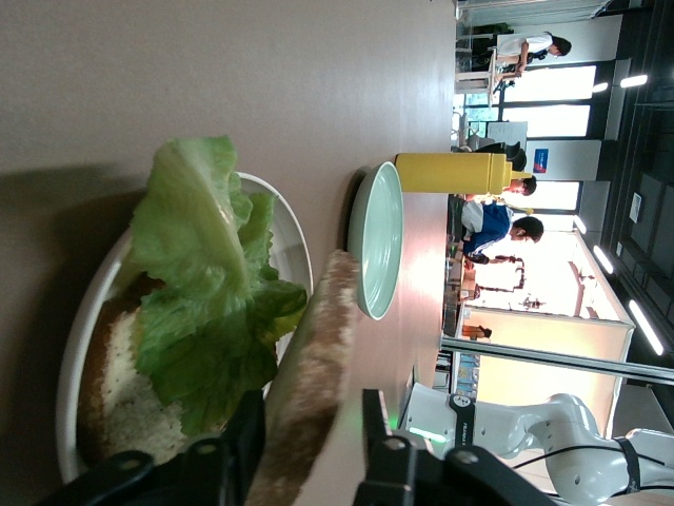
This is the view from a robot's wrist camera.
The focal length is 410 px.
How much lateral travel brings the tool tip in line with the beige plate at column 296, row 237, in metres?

0.021 metres left

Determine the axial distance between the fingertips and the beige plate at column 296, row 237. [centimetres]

approximately 13.3 centimetres

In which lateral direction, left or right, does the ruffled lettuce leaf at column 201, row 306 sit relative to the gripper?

left

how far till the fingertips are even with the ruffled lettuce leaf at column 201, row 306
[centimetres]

approximately 2.6 centimetres

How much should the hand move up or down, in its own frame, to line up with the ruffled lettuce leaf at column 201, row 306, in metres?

0.038 metres up

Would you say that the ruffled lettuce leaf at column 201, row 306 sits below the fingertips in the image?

no

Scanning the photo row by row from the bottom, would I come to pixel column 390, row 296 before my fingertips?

no

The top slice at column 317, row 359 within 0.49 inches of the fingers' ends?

no

